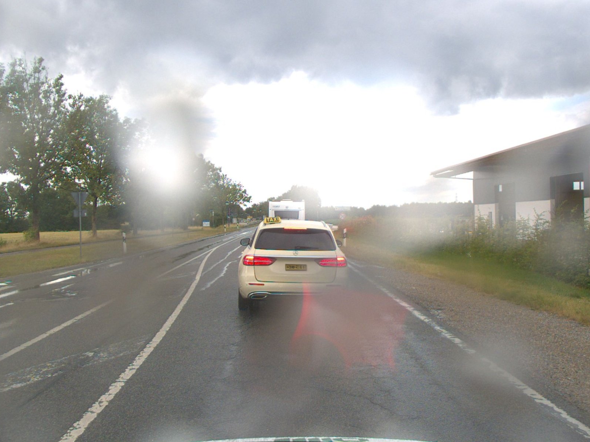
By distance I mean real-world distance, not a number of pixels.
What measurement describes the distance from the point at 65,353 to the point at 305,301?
11.9 feet

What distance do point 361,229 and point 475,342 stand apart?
5059 cm

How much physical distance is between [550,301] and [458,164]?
180 ft

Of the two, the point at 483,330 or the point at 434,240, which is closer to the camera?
the point at 483,330

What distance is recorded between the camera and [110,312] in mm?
9789

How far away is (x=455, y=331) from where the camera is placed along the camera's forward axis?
27.2 feet

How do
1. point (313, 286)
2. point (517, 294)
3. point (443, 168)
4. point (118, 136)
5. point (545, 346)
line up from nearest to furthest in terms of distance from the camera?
point (545, 346), point (313, 286), point (517, 294), point (118, 136), point (443, 168)

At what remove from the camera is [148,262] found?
71.4 feet

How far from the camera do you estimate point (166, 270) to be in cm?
1810

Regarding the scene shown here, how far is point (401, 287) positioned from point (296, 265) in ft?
19.2

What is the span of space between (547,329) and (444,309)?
78.6 inches

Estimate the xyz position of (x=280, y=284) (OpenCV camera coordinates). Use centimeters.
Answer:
(-21, 92, 895)

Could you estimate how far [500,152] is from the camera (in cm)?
5215

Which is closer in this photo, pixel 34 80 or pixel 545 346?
pixel 545 346

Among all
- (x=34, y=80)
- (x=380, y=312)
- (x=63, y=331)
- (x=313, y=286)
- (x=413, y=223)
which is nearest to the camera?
(x=63, y=331)

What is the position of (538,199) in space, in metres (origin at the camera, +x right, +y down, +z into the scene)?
(23.02, -1.92, 56.57)

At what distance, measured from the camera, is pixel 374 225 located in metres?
51.2

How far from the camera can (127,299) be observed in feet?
36.8

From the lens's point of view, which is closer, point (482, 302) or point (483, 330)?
point (483, 330)

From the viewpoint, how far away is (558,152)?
46570 millimetres

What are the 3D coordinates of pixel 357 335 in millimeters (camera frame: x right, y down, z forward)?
(886, 1554, 8496)

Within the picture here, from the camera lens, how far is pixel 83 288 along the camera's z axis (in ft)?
44.2

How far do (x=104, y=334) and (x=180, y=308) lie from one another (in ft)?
7.20
